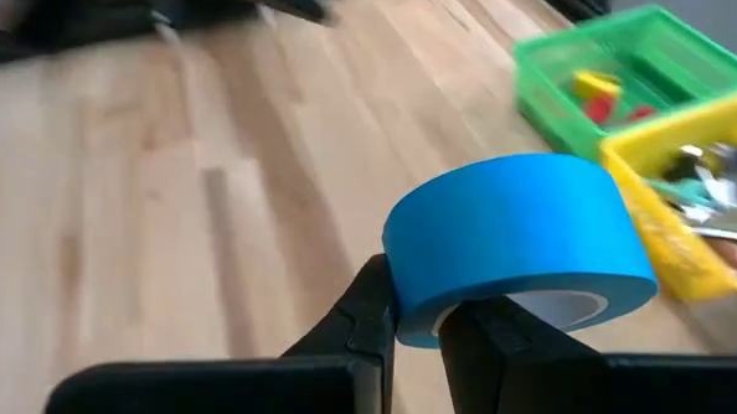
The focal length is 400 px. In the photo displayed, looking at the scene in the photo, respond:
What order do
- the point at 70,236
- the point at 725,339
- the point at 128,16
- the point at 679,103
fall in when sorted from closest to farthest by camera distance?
the point at 725,339 < the point at 70,236 < the point at 679,103 < the point at 128,16

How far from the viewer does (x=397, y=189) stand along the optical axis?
12.27 inches

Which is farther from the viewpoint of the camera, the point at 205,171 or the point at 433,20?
the point at 433,20

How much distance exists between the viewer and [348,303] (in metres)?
0.076

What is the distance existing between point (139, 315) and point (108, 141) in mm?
177

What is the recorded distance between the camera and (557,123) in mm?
301

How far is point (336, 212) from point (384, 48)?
20.9 cm

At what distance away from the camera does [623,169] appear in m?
0.245

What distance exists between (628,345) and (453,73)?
27.4cm

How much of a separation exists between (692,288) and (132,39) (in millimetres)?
557

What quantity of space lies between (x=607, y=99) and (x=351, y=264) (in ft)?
0.849

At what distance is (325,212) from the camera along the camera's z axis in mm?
302

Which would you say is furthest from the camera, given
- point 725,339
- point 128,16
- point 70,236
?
point 128,16

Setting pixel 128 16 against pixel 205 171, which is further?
pixel 128 16

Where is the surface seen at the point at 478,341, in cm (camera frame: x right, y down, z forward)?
(1.9, 2.3, 6.7)

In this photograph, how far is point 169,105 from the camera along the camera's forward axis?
38.0 centimetres

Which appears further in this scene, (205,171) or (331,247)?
(205,171)

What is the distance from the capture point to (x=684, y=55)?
32.4 centimetres

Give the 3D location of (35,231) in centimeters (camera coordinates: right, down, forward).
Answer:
(-25.0, 1.8, 30.5)

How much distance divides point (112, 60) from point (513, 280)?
0.494 metres

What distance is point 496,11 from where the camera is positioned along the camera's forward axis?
44.8cm

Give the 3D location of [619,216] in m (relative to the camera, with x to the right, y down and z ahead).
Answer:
(0.052, 0.002, 0.081)

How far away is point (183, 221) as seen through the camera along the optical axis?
304mm
